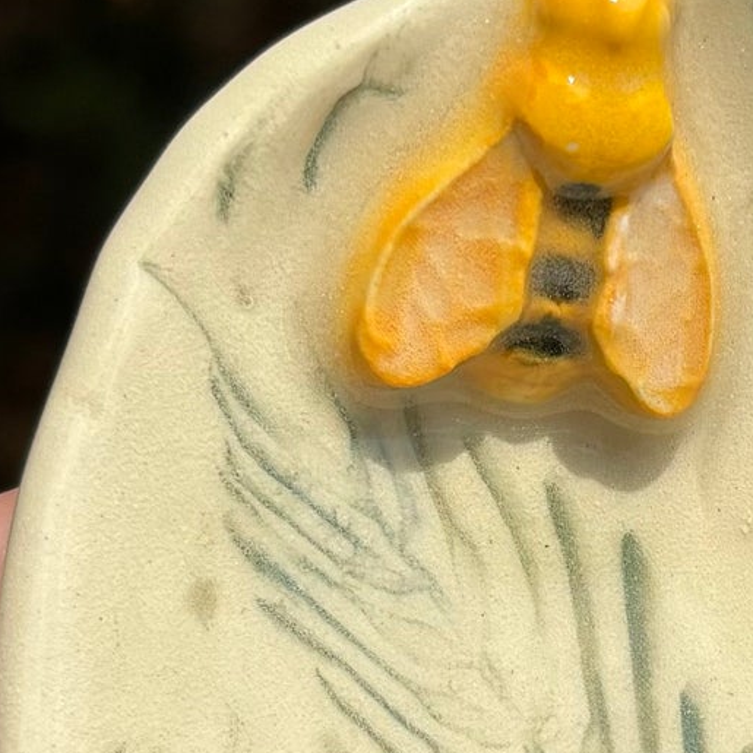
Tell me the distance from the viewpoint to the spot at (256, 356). The depth is 9.0 in.
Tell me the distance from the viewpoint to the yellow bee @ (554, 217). The depth is 9.0 in.
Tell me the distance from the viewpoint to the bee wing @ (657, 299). The depth is 9.3 in.
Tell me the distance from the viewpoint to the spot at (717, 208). The depth is 9.3 in.
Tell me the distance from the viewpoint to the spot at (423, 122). The depth is 8.9 in.
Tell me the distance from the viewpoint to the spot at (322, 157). The depth is 8.8 in.
